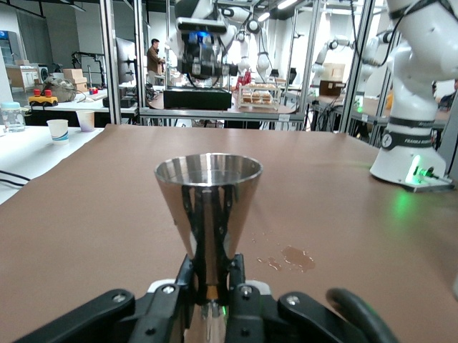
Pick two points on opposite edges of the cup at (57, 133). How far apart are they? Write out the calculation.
Physical span ≈ 9.1 cm
Edges: (57, 119), (58, 144)
Span in pixels = √((58 - 57)² + (144 - 119)²) = 25 px
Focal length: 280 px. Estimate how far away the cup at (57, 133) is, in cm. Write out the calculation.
Distance = focal length × physical span / span in pixels = 280 × 9.1 / 25 = 101.9 cm
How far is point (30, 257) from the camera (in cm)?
42.4
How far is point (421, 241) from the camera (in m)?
0.529
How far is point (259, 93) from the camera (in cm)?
220.5
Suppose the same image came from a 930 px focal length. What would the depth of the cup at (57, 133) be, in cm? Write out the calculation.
Distance = focal length × physical span / span in pixels = 930 × 9.1 / 25 = 338.5 cm
